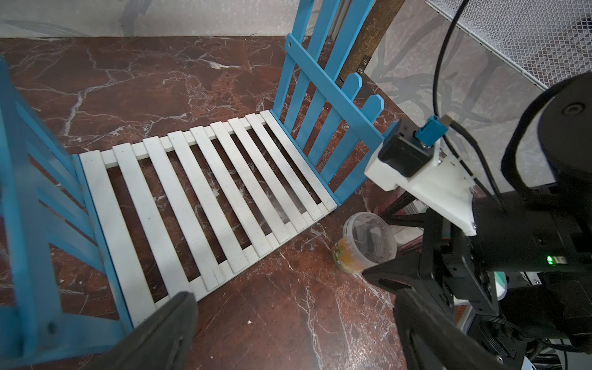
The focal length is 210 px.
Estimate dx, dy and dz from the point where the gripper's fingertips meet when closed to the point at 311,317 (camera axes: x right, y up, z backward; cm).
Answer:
(2.1, -10.2, -15.8)

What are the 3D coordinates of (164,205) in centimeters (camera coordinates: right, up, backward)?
(-16.5, -2.5, -26.3)

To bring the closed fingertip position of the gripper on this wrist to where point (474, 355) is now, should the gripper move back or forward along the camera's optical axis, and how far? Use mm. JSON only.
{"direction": "back", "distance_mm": 38}

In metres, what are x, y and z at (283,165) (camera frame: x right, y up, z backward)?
(-0.017, 0.028, -0.333)

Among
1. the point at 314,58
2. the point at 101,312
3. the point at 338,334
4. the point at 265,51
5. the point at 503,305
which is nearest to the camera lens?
the point at 101,312

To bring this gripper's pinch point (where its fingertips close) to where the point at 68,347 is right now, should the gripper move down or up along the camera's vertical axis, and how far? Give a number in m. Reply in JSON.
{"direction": "down", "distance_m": 0.026}

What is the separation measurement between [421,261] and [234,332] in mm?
198

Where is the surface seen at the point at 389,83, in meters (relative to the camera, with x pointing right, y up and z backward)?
(0.302, 0.301, -0.662)

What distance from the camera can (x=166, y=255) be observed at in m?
0.22

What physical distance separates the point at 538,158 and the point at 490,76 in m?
0.20

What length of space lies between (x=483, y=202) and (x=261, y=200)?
23.4 cm

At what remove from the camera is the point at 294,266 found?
277mm

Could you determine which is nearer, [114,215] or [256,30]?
[114,215]

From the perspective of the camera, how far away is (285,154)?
36.3 cm

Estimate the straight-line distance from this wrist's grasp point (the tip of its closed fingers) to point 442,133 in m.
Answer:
0.14

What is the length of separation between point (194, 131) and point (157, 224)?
142 millimetres

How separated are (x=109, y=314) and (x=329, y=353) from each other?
232 millimetres

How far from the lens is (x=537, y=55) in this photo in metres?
0.36

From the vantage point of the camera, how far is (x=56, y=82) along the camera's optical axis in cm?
30.8

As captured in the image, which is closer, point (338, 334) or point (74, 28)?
point (338, 334)

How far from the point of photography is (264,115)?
0.38 meters

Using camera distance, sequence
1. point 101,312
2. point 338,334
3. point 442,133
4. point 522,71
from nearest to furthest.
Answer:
point 442,133 → point 101,312 → point 338,334 → point 522,71

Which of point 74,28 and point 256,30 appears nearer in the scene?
point 74,28

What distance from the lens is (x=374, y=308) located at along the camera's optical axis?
28.2cm

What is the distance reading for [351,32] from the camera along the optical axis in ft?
0.73

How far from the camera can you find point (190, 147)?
0.31m

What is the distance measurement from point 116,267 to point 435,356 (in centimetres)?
26.1
